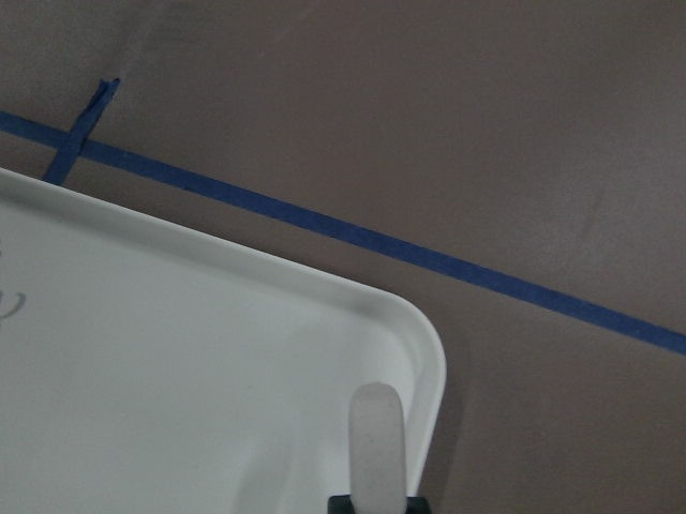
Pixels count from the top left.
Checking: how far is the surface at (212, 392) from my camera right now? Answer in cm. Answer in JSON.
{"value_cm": 21.1}

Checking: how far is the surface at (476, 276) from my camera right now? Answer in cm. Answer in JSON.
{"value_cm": 23.8}

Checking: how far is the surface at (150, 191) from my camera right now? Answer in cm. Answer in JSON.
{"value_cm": 23.9}

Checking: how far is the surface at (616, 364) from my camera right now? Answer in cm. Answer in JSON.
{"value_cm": 23.0}

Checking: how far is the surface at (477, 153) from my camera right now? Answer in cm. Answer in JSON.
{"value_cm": 25.9}

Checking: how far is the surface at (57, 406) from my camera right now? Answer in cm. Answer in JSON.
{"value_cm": 20.5}

